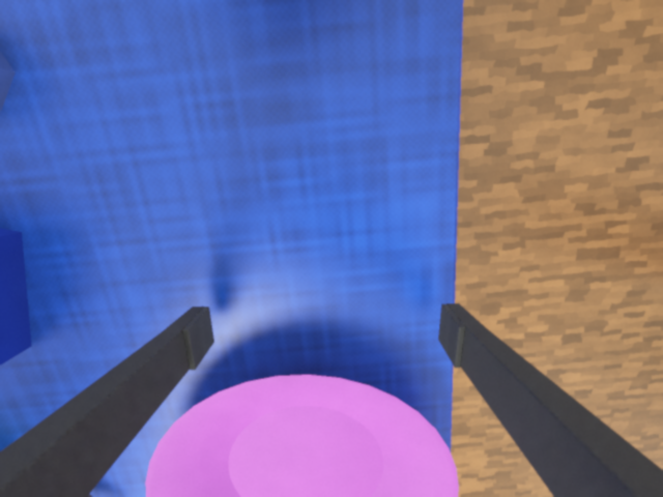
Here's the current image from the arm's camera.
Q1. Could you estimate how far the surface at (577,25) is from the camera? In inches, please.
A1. Approx. 28.5 inches.

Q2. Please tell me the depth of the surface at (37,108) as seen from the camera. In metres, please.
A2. Approx. 0.112 metres.

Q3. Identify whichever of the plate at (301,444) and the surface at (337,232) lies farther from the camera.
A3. The plate at (301,444).

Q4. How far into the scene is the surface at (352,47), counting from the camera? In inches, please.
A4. Approx. 4.3 inches.

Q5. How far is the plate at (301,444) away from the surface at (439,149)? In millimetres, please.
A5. Approx. 164 millimetres.

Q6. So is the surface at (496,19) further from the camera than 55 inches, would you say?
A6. No.

